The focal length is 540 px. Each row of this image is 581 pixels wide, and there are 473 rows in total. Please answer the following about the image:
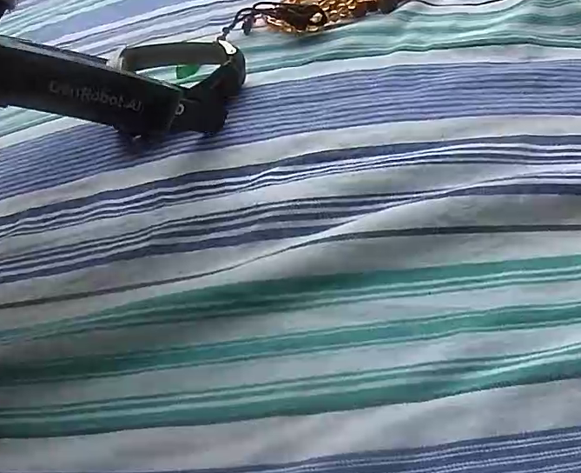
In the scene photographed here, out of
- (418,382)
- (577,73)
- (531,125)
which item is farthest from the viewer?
(577,73)

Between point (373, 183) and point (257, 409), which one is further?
point (373, 183)

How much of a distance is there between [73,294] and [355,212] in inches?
4.56

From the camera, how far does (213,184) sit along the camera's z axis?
8.99 inches

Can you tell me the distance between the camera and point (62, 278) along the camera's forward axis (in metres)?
0.209

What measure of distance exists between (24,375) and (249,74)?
0.633 feet

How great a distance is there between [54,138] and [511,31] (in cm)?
26.9

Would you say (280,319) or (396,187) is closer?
(280,319)

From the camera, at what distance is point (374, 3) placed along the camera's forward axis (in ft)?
1.033

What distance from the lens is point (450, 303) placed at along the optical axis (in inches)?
6.66

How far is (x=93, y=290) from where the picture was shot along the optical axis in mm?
200

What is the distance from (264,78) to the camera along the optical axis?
0.281 meters

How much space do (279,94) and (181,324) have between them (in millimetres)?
139

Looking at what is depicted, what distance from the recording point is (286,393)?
0.157m

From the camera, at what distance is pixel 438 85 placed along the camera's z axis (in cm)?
25.1

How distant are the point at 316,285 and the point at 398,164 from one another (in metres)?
0.068

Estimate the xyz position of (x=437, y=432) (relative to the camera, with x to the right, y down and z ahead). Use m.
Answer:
(0.042, 0.055, 0.141)

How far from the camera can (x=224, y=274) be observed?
0.191m

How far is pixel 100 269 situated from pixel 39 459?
0.081m

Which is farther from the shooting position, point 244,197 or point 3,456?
point 244,197

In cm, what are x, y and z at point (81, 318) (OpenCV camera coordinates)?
(-8.0, 2.9, 19.1)

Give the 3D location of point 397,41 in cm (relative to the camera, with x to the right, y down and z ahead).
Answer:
(6.0, -11.4, 28.8)

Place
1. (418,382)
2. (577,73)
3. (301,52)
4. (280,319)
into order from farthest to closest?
1. (301,52)
2. (577,73)
3. (280,319)
4. (418,382)
